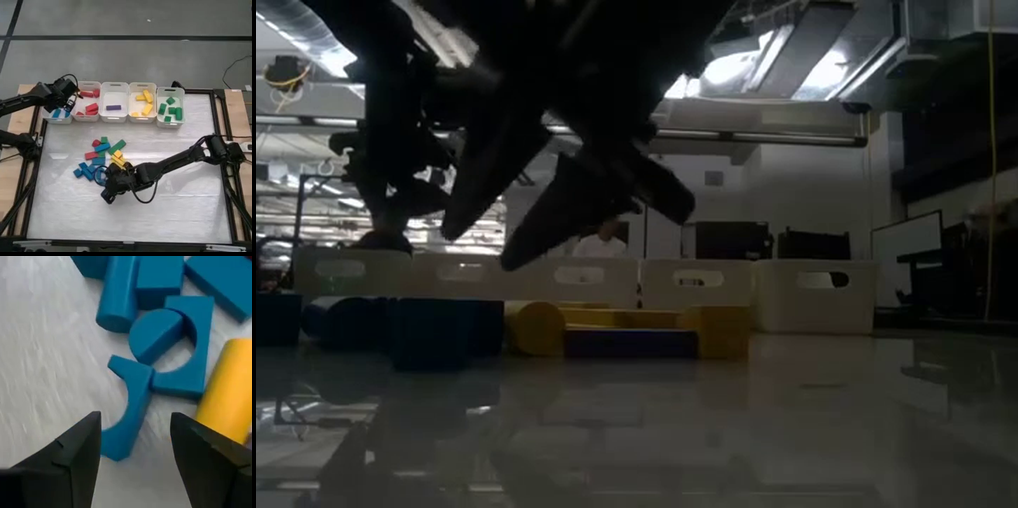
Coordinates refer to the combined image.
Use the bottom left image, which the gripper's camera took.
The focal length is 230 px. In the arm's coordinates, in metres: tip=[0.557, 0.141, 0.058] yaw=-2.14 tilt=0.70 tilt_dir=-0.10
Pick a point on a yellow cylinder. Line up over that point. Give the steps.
Yellow cylinder: pixel (236, 389)
Spot straight below the gripper: (159, 425)
Offset right in the picture: about 0.046 m
Offset up in the picture: about 0.017 m
Picture right, in the arm's axes = (cos(yaw), sin(yaw)) = (cos(-2.14), sin(-2.14)) = (-0.539, -0.842)
Picture up, in the arm's axes = (-sin(yaw), cos(yaw)) = (0.842, -0.539)
Move = offset right * picture right + offset up * picture up = 0.046 * (-0.539, -0.842) + 0.017 * (0.842, -0.539) = (-0.010, -0.048) m
Target = tip + move = (0.557, 0.141) + (-0.010, -0.048) = (0.547, 0.093) m
Distance to move = sqrt((-0.010)^2 + (-0.048)^2) = 0.049 m
Lined up before moving (within 0.02 m)? 0.049 >= 0.02, so no
